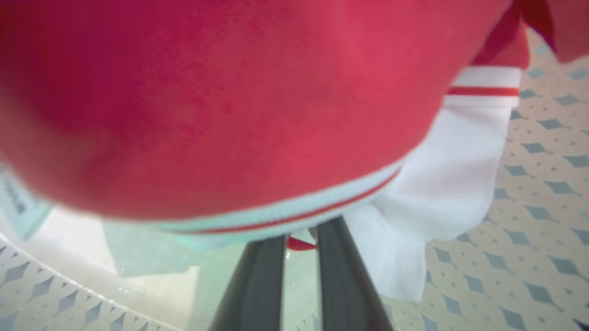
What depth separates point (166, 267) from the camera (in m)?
0.127

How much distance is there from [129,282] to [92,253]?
2.5 cm

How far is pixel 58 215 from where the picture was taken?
0.350 ft

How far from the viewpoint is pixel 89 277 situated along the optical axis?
10.8cm

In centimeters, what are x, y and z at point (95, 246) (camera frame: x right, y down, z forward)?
(-10.5, 4.7, 11.3)

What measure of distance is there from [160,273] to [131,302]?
0.061 ft

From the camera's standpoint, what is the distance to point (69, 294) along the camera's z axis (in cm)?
9.8

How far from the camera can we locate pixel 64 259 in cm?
10.4

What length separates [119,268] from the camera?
11.7 centimetres

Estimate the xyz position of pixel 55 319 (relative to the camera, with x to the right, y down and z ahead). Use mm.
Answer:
(-104, 70, 88)

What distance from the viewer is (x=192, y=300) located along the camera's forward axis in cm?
12.9

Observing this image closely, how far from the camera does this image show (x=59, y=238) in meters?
0.105

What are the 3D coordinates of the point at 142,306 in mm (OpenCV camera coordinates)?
(-82, 81, 117)

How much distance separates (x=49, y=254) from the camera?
100mm

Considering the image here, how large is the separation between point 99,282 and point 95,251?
16 millimetres
